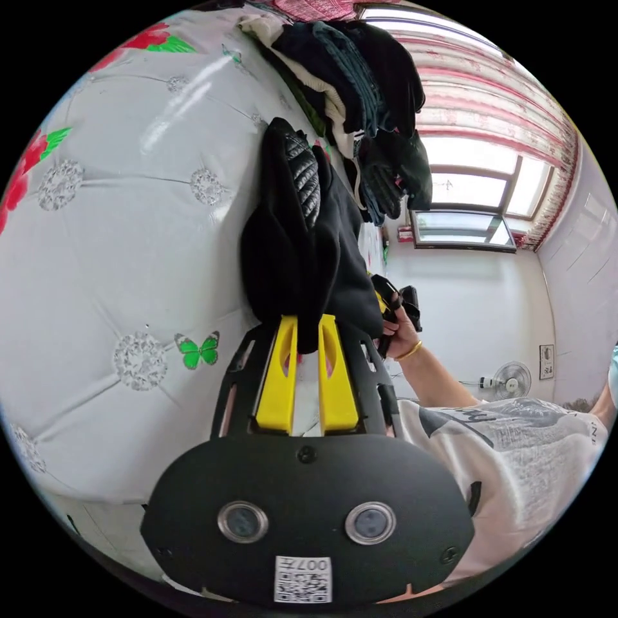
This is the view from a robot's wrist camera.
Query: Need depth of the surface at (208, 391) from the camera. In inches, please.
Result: 6.4 in
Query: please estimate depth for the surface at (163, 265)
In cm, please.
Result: 12.4 cm
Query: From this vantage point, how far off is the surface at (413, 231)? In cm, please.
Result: 254.6 cm
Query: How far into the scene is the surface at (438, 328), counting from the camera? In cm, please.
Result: 242.1 cm
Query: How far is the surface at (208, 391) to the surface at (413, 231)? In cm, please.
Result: 333.2 cm
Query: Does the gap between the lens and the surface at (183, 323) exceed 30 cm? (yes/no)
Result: no
